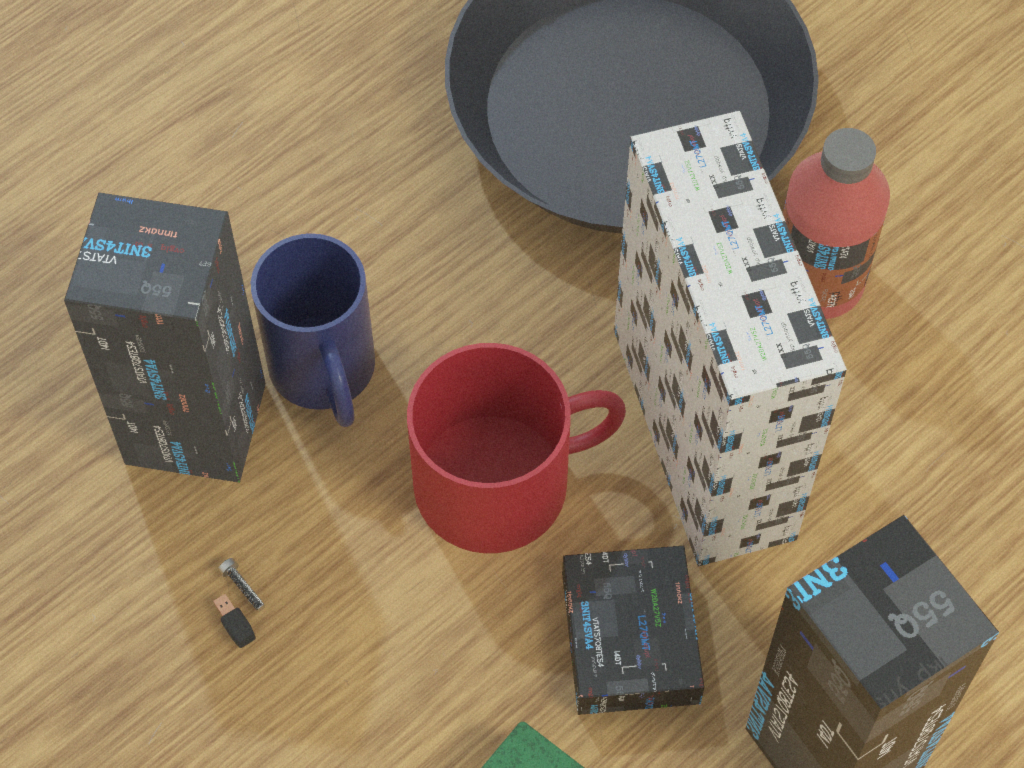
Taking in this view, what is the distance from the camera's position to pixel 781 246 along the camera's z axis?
1.08m

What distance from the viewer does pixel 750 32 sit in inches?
54.83

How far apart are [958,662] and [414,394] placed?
35.1 cm

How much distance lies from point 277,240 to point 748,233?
368 millimetres

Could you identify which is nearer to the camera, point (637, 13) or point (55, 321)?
point (55, 321)

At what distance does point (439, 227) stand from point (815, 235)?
0.822 ft

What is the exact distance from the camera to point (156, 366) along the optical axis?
1133 millimetres

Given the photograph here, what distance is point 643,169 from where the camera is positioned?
1.10m

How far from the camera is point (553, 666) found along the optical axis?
1.20 m

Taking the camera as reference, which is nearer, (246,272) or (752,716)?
(752,716)

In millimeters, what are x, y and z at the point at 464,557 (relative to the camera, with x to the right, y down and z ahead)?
(-28, 102, 1228)

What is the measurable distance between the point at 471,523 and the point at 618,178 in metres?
0.28

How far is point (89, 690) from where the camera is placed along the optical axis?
1189mm

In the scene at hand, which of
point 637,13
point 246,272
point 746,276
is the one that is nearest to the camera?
point 746,276

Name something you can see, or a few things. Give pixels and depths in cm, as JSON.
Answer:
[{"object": "box", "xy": [723, 337], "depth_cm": 105.6}]

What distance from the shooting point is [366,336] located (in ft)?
4.07

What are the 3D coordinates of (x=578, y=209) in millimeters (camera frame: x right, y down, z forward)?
(43, -112, 1338)

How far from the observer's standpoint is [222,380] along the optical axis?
1.16 m
